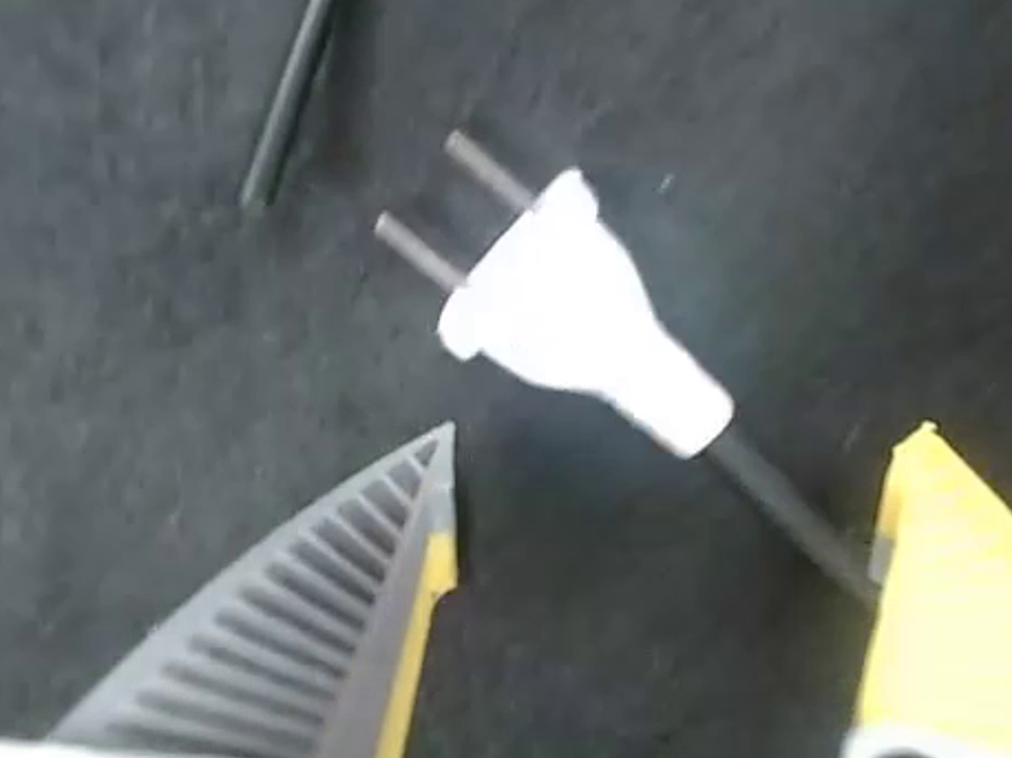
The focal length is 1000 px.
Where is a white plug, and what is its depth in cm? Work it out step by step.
Position in the image: (553, 306)
Edges: (484, 354), (630, 257)
Apparent span = sqrt((630 - 484)**2 + (354 - 257)**2) = 175 px
Real span ~ 2.3 cm
Distance from the camera = focal length * real span / apparent span = 1000 * 2.3 / 175 = 13.1 cm
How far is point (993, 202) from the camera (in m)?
0.135
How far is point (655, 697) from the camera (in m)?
0.154
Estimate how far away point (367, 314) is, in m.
0.132
